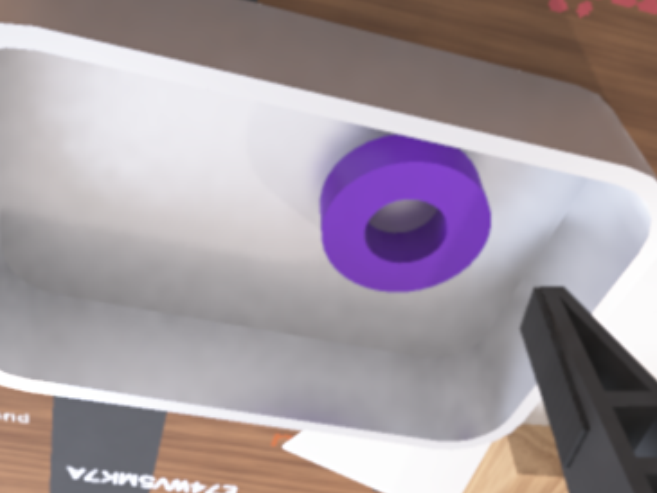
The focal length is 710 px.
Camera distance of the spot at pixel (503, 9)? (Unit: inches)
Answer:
9.5 in
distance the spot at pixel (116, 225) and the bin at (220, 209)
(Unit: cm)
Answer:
4.5 cm
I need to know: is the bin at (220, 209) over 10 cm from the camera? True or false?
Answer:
true
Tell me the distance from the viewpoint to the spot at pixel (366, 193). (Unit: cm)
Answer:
26.0 cm
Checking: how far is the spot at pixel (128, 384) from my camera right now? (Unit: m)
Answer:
0.290 m
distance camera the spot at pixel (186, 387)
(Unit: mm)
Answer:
298 mm
